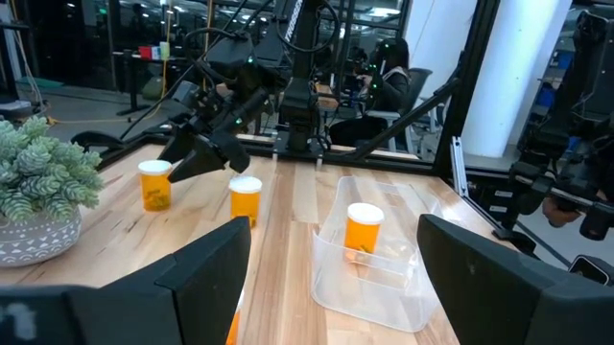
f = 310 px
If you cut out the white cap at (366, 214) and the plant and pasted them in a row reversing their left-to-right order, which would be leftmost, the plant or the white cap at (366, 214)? The white cap
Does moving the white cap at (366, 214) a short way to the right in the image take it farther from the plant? Yes
